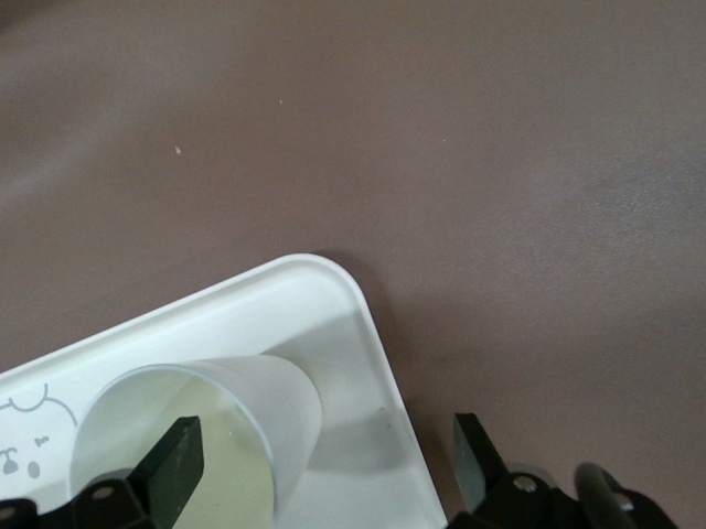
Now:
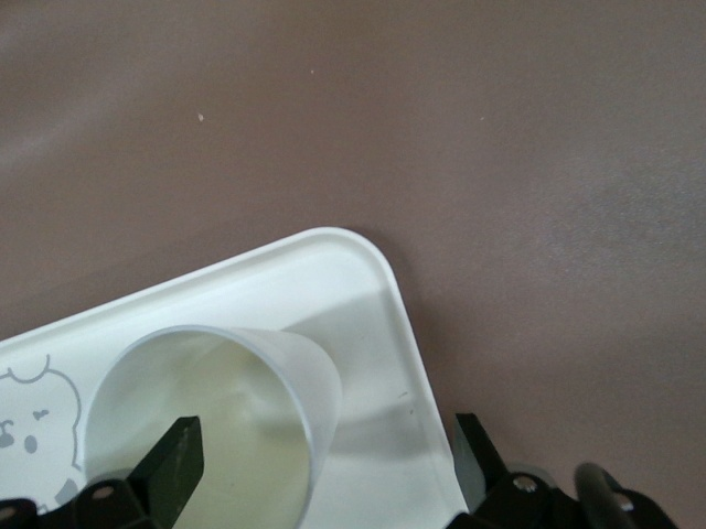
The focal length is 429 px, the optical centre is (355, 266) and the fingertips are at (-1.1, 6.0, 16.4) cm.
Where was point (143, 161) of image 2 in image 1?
[126, 195]
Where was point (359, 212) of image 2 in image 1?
[330, 236]
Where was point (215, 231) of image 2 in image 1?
[195, 261]
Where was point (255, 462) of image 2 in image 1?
[237, 480]
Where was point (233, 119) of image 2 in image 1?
[208, 151]
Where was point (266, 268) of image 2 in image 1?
[243, 295]
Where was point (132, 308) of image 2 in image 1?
[123, 336]
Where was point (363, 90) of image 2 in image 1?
[330, 117]
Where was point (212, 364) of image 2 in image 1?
[197, 388]
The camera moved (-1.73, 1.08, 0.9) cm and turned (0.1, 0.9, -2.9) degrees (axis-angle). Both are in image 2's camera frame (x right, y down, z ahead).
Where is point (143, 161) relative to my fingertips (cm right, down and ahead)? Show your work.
In image 1: (126, 195)
Lens distortion: small
With the camera's turn undone = (126, 195) rotated by (-0.1, -0.9, 2.9) degrees = (121, 183)
Shift in x = 121 - 143 = -22 px
Pixels from centre = 121 - 355 = -234 px
Depth = (focal length × move right - pixels from centre × move ahead) / shift = (429 × (-1.73) - (-234) × 0.9) / (-22) = (-742.17 - (-210.6)) / (-22) = -531.57 / (-22) = 24.2 cm
Right of the camera = (x - centre x) × depth / focal length = (143 - 355) × 24.2 / 429 = -12.0 cm
Down from the camera = (y - centre y) × depth / focal length = (161 - 266) × 24.2 / 429 = -5.9 cm
From the fingertips = (right, down, depth) - fingertips = (-12.0, -5.9, 24.2) - (-1.1, 6.0, 16.4) = (-10.9, -11.9, 7.8) cm
If I closed now, would that point be between the fingertips? no
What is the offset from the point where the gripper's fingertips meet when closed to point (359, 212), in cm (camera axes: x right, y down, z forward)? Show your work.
In image 1: (330, 236)
Lens distortion: small
With the camera's turn undone = (330, 236) rotated by (-0.1, -0.9, 2.9) degrees = (325, 235)
Shift in x = 325 - 359 = -34 px
Pixels from centre = 325 - 355 = -30 px
Depth = (focal length × move right - pixels from centre × move ahead) / shift = (429 × (-1.73) - (-30) × 0.9) / (-34) = (-742.17 - (-27)) / (-34) = -715.17 / (-34) = 21.0 cm
Right of the camera = (x - centre x) × depth / focal length = (359 - 355) × 21.0 / 429 = 0.2 cm
Down from the camera = (y - centre y) × depth / focal length = (212 - 266) × 21.0 / 429 = -2.6 cm
From the fingertips = (right, down, depth) - fingertips = (0.2, -2.6, 21.0) - (-1.1, 6.0, 16.4) = (1.3, -8.6, 4.6) cm
If I closed now, would that point be between the fingertips? no
